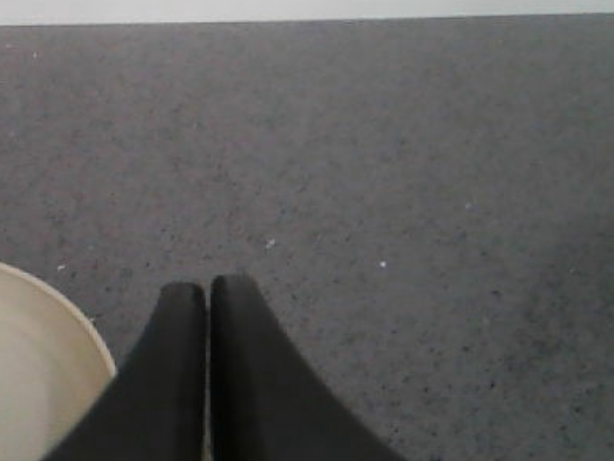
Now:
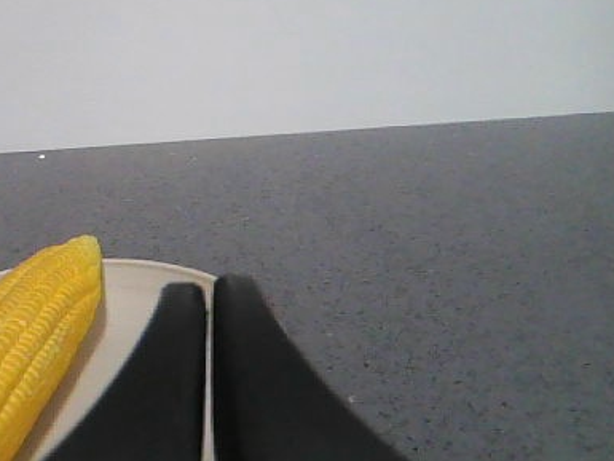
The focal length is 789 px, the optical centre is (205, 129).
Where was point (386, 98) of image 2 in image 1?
out of view
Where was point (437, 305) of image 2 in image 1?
[274, 295]
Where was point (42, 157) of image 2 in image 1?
out of view
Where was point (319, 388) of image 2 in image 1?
on the gripper
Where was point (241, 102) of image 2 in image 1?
out of view
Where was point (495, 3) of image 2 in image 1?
out of view
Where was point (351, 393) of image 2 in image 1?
hidden
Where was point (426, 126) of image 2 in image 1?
[284, 21]
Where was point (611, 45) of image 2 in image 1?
out of view
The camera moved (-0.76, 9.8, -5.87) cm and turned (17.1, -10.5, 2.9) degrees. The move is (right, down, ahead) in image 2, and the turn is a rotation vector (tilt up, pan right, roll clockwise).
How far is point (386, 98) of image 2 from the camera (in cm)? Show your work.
Same point in image 1: out of view, so can't triangulate
Depth by eye ≈ 67.9 cm
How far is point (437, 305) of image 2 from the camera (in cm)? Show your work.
Same point in image 1: (274, 295)
Lens distortion: small
Without the rotation = (274, 295) rotated by (-17.1, 10.5, -2.9) degrees = (459, 570)
Disparity in y = 570 - 305 = 265 px
Pixels from centre = 570 - 129 = 441 px
Depth = (focal length × move down - pixels from centre × move ahead) / disparity = (789 × 9.8 - 441 × (-5.87)) / 265 = (7732.2 - (-2588.67)) / 265 = 10320.87 / 265 = 38.9 cm
